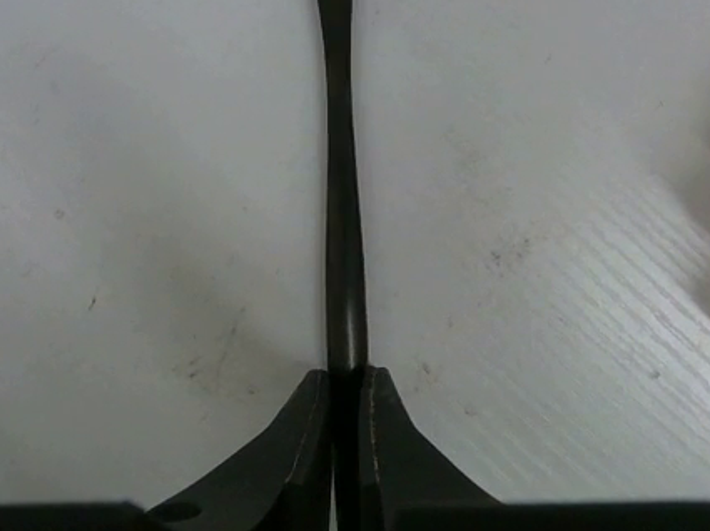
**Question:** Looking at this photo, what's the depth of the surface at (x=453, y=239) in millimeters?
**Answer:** 151 mm.

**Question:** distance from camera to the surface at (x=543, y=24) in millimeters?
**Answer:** 152 mm.

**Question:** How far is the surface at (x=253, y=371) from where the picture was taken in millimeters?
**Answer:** 154 mm.

